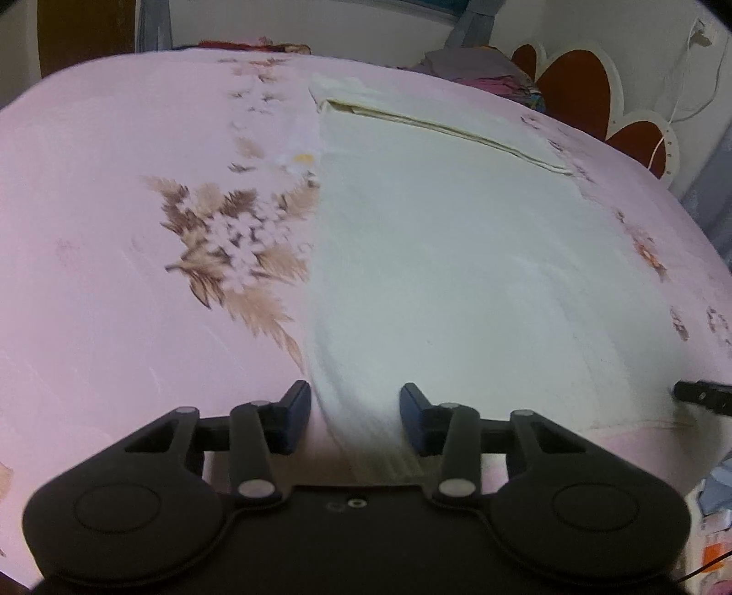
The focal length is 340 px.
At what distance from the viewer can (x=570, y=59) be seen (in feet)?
3.582

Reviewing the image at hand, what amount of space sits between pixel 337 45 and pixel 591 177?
1.766 m

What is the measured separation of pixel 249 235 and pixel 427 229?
0.420 ft

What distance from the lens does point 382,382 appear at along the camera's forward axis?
0.528 feet

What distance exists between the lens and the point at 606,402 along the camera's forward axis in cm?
18.0

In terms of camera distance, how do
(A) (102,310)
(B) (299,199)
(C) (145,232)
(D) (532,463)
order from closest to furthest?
1. (D) (532,463)
2. (A) (102,310)
3. (C) (145,232)
4. (B) (299,199)

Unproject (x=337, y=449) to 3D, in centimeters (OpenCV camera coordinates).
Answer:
(-0.9, 5.8, 13.5)

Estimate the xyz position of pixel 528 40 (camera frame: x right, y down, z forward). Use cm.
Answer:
(102.3, -161.6, 135.6)

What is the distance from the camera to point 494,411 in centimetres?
16.2

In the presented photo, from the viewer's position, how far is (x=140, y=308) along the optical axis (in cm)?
15.5

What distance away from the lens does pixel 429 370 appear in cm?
17.1

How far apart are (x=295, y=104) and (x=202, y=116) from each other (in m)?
0.117

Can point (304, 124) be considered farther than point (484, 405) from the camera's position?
Yes

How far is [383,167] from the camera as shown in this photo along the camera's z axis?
290mm

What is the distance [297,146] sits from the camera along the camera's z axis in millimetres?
288

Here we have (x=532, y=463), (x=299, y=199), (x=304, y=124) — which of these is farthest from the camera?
(x=304, y=124)

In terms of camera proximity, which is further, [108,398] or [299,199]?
[299,199]

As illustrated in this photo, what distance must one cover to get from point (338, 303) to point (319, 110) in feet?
0.959

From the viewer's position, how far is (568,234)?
307 mm

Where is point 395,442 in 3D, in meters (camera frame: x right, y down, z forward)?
(0.016, 0.058, 0.140)

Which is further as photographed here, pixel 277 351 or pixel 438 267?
pixel 438 267

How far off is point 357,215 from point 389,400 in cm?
13.9

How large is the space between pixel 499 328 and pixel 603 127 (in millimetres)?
1518
